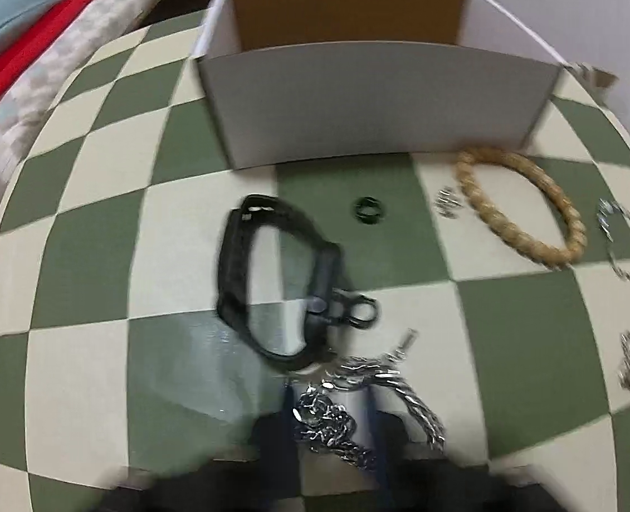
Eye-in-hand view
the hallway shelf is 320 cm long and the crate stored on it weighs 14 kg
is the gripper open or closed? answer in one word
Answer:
open
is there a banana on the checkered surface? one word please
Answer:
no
What's the camera depth reading for the black watch at (278, 282)? [mm]
Answer:
~148 mm
Which is farther away in this picture, the spot at (557, 120) or the open white box at (379, 103)?
Answer:
the spot at (557, 120)
Camera-to-spot at (111, 468) range? [mm]
Answer:
~109 mm
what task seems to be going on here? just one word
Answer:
tidying
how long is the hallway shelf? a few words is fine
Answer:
320 cm long
how far between the spot at (282, 144) and the open white box at (379, 103)
[mm]
Answer:
~52 mm
